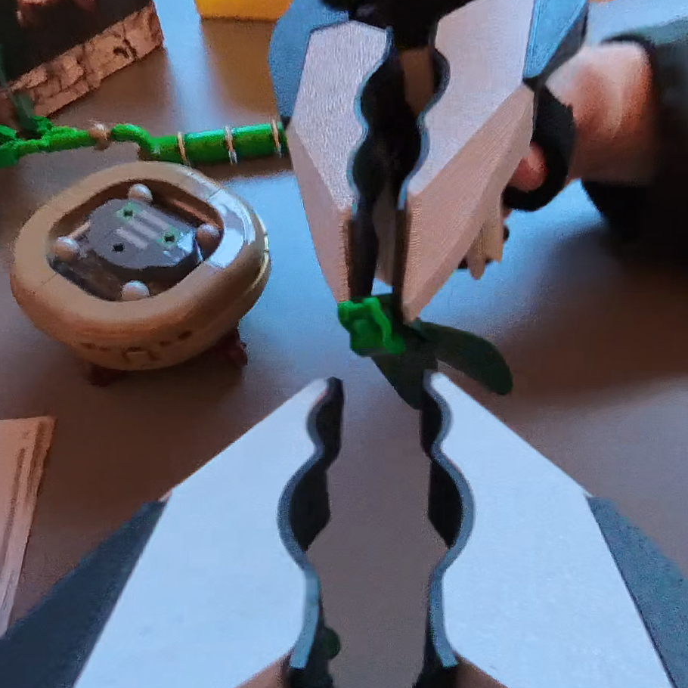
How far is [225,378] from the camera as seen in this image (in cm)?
28.5

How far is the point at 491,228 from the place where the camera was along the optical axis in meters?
0.177

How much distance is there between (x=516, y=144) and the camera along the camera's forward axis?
15.3cm

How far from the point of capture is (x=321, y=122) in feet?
0.553

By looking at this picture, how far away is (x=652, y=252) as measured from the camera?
0.328 meters

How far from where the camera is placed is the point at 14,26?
14.75 inches

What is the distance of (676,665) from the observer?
6.2 centimetres

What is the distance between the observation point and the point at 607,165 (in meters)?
0.288

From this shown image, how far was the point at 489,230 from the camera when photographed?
0.584 feet
